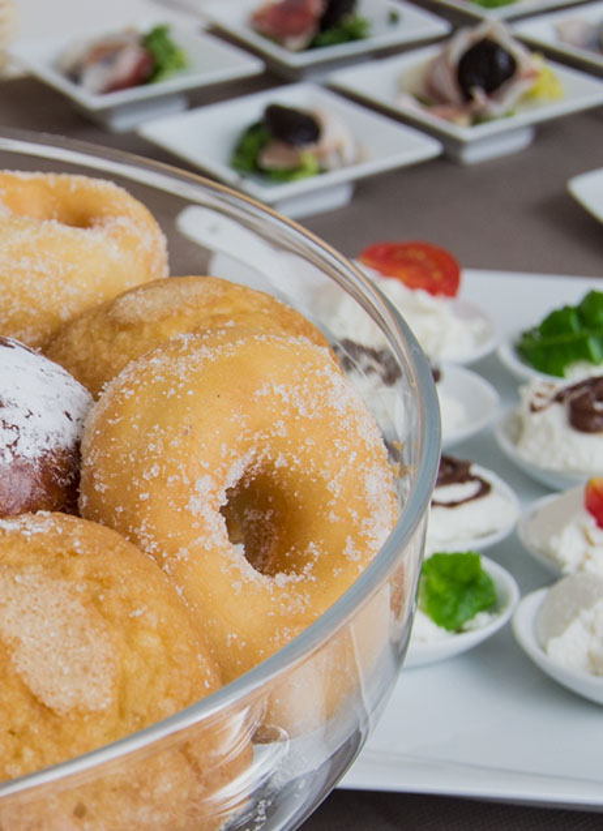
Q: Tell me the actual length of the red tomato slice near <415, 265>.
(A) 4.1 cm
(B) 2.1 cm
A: (A) 4.1 cm
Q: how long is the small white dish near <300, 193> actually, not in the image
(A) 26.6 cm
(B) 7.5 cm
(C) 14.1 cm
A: (C) 14.1 cm
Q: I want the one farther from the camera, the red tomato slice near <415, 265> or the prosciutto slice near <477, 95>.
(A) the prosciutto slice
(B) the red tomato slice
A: (A) the prosciutto slice
